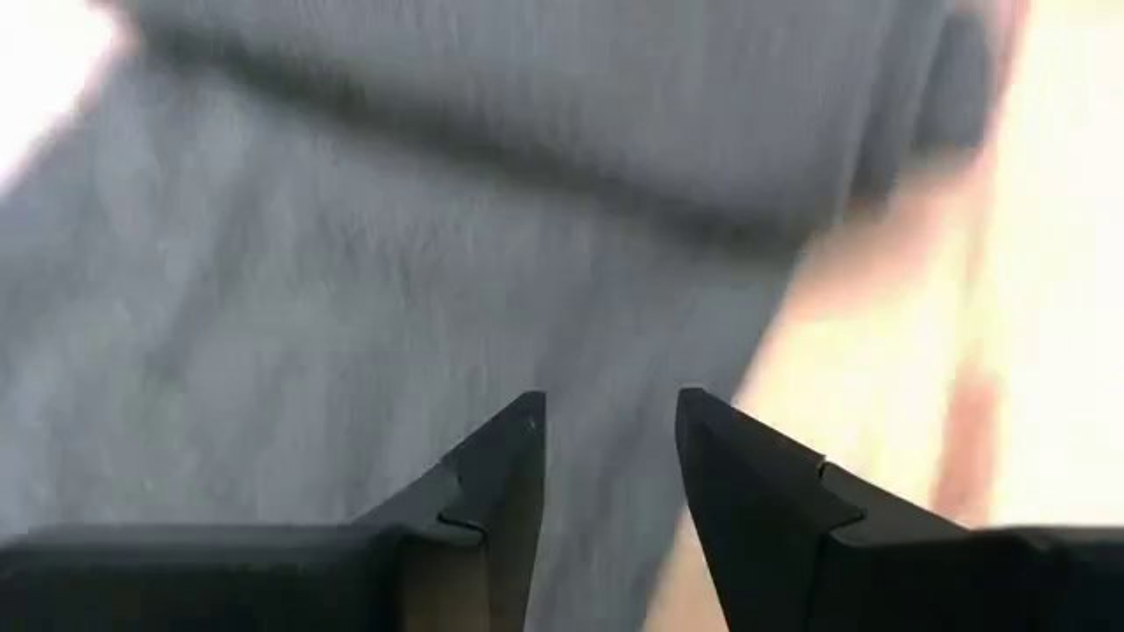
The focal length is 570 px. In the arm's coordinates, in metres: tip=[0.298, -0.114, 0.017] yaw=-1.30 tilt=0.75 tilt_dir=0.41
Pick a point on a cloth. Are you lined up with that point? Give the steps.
Cloth: at (389, 211)
Spot straight below the gripper: (624, 445)
Gap right in the picture ≈ -0.065 m
Gap up in the picture ≈ 0.069 m
Picture right, in the arm's axes = (cos(yaw), sin(yaw)) = (cos(-1.30), sin(-1.30)) = (0.267, -0.964)
Picture up, in the arm's axes = (-sin(yaw), cos(yaw)) = (0.964, 0.267)
Move = gap right × picture right + gap up × picture up = -0.065 × (0.267, -0.964) + 0.069 × (0.964, 0.267) = (0.049, 0.081) m
Target = tip + move = (0.298, -0.114) + (0.049, 0.081) = (0.347, -0.033) m
Length of the move = √(0.049² + 0.081²) = 0.095 m
Lined up (within 0.02 m)? 0.095 ≥ 0.02, so no
